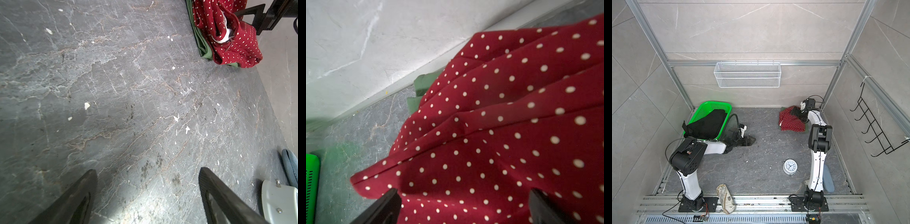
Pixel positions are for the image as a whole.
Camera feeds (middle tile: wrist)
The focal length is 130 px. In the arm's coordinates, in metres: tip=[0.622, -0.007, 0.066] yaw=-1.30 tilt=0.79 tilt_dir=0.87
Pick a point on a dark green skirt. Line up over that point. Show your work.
Dark green skirt: pixel (422, 84)
Spot straight below the gripper: (489, 179)
Gap right in the picture ≈ -0.090 m
Gap up in the picture ≈ 0.108 m
Picture right, in the arm's axes = (cos(yaw), sin(yaw)) = (cos(-1.30), sin(-1.30)) = (0.267, -0.964)
Picture up, in the arm's axes = (-sin(yaw), cos(yaw)) = (0.964, 0.267)
Move = gap right × picture right + gap up × picture up = -0.090 × (0.267, -0.964) + 0.108 × (0.964, 0.267) = (0.080, 0.116) m
New position = tip + move = (0.622, -0.007) + (0.080, 0.116) = (0.702, 0.109) m
Length of the move = √(0.080² + 0.116²) = 0.141 m
Lined up already (within 0.02 m)? 0.141 ≥ 0.02, so no
